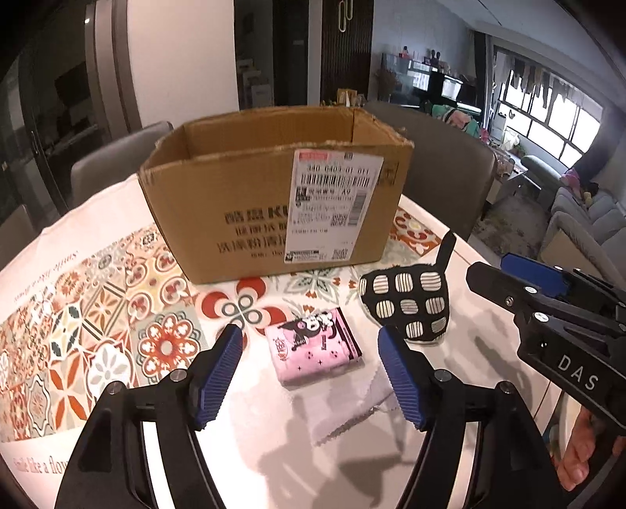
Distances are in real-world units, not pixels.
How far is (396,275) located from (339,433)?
5.67 inches

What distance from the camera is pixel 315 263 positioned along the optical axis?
262 mm

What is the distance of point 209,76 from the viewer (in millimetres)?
932

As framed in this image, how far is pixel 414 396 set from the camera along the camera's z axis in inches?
2.71

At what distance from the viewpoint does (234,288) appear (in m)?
0.258

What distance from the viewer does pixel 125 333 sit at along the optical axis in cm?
21.0

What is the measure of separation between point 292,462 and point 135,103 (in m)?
1.522

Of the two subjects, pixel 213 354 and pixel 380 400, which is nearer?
pixel 213 354

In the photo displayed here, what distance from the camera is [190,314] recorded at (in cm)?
23.4

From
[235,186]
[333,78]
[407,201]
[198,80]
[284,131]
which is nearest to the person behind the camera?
[235,186]

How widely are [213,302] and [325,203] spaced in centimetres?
15.7

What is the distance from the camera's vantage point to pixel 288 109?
252mm

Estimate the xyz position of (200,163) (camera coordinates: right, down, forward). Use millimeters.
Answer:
(-79, -75, 151)

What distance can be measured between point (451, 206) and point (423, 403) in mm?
416

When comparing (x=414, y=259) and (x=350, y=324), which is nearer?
(x=350, y=324)

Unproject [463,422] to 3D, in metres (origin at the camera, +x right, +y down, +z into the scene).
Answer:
(0.045, 0.046, 0.049)

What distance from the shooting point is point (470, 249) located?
0.976 feet
